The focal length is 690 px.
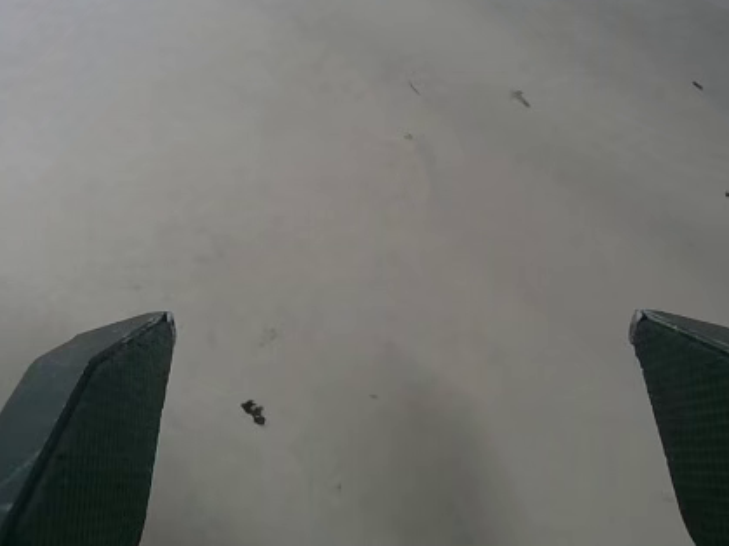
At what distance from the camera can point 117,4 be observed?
19.3 cm

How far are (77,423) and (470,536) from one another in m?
0.076

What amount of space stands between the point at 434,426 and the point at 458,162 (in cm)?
8.1

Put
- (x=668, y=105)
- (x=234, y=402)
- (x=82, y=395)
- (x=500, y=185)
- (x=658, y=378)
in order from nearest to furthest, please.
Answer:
1. (x=82, y=395)
2. (x=658, y=378)
3. (x=234, y=402)
4. (x=500, y=185)
5. (x=668, y=105)

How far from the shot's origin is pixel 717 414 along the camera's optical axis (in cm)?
8.0

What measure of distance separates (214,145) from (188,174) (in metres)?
0.013

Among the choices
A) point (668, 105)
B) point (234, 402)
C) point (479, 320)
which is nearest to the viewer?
point (234, 402)

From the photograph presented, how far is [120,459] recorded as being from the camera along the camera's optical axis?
0.247 feet

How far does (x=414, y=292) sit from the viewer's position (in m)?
0.151

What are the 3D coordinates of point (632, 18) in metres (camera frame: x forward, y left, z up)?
(0.283, -0.108, 0.103)

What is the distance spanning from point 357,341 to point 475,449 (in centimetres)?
3.1

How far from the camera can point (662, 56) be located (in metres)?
0.266

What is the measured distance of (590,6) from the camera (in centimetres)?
27.9

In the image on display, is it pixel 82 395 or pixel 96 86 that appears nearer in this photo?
pixel 82 395

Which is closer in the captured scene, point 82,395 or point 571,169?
point 82,395

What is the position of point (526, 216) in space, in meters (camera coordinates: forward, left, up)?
(0.177, -0.041, 0.014)

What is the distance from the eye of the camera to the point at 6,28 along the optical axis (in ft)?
0.580

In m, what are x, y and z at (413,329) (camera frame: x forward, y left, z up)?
(0.147, -0.010, -0.012)

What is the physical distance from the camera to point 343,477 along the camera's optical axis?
0.394 ft

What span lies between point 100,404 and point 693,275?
0.516 ft

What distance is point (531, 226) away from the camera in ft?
0.574

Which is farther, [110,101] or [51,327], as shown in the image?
[110,101]

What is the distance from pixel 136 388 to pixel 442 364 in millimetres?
72
